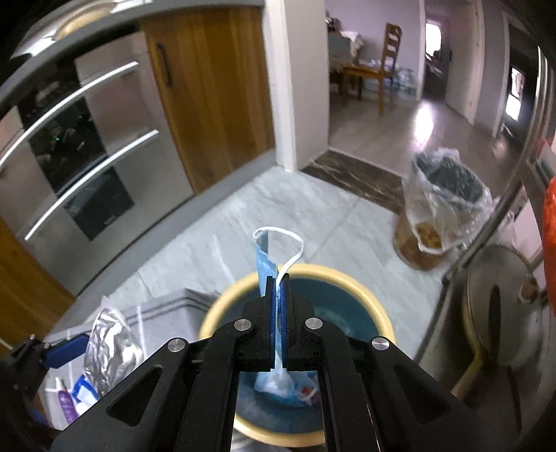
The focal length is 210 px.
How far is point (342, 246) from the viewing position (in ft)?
2.134

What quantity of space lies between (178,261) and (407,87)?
3.038m

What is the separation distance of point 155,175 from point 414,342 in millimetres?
867

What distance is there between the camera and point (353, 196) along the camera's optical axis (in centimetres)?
79.9

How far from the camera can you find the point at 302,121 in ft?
2.650

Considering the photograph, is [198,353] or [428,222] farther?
[428,222]

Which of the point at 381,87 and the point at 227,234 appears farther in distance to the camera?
the point at 381,87

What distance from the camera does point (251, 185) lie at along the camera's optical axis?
899mm

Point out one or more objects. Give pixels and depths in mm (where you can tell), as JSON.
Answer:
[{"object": "purple tube", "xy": [66, 407]}, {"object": "plastic-lined basket", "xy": [441, 205], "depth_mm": 357}, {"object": "metal rack", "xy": [491, 225]}, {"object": "blue face mask", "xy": [266, 257]}, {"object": "bin", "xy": [226, 306], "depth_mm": 274}, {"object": "foil pack", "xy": [108, 337]}]

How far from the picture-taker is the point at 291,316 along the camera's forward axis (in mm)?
83

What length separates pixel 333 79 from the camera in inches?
70.23

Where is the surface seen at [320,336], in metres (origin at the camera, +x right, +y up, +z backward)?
(0.015, -0.038, -0.070)

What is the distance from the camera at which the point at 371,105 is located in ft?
5.538

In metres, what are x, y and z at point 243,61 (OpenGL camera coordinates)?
(-0.120, 0.583, -0.566)

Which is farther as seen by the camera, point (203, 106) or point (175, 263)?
point (175, 263)

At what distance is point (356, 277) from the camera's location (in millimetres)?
571

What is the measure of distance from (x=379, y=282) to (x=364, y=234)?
0.182 meters

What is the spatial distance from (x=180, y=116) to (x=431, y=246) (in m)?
0.788
